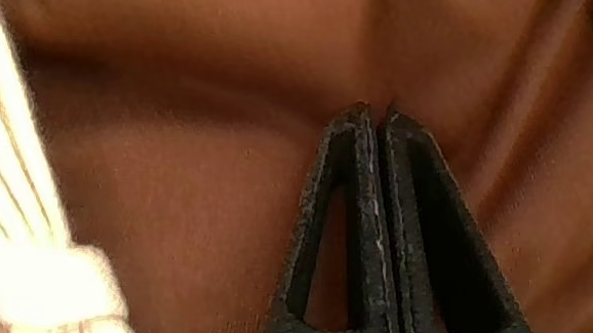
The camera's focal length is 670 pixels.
How far is point x=460, y=155 from me, looking through this camera?
A: 125 mm
B: 578 mm
C: 1241 mm
D: 269 mm
Answer:
A
What is the distance between the camera and point x=273, y=127?
A: 188 mm
B: 121 mm
C: 78 mm
Answer:
B
Point x=198, y=126 — depth?
A: 44 mm
B: 193 mm
C: 72 mm
D: 118 mm
Answer:
D
Would point x=537, y=22 be more than 280 mm from the camera in this shot?
A: No
B: Yes
Answer:
A
Depth estimate for point x=549, y=140, please.
A: 127 mm
B: 41 mm
C: 73 mm
Answer:
A
